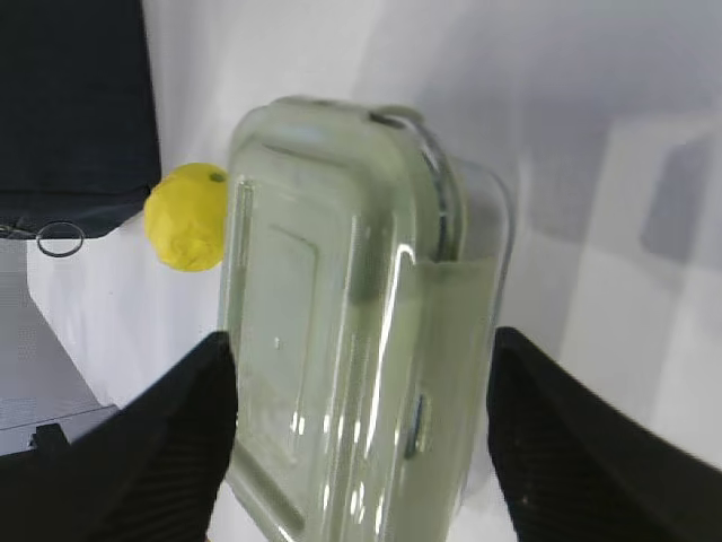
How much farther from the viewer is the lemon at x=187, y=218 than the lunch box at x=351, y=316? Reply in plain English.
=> Something like 0.133 m.
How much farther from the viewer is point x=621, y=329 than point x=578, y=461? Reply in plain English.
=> Something like 0.076 m.
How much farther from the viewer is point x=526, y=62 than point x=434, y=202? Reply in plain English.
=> Something like 0.032 m.
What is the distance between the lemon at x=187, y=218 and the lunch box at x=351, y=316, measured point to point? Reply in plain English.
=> My estimate is 0.163 m.
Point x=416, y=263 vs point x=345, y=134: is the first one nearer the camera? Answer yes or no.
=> Yes
